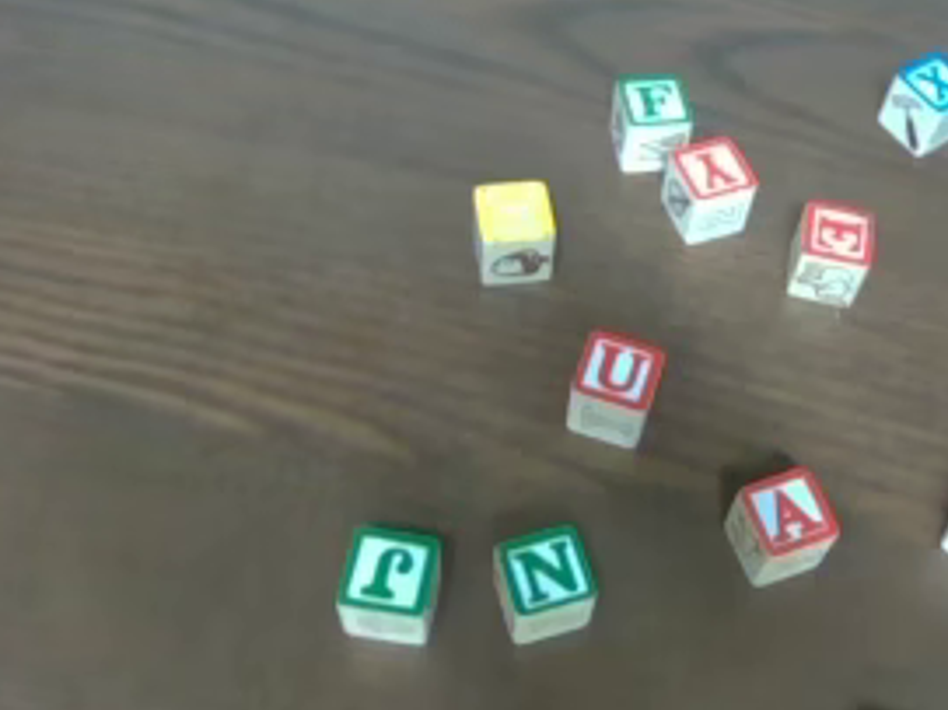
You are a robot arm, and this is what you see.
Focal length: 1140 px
Query: In the real world, how wide is the green-lettered cube at x=543, y=571? A rough figure will do.
Result: ~3 centimeters
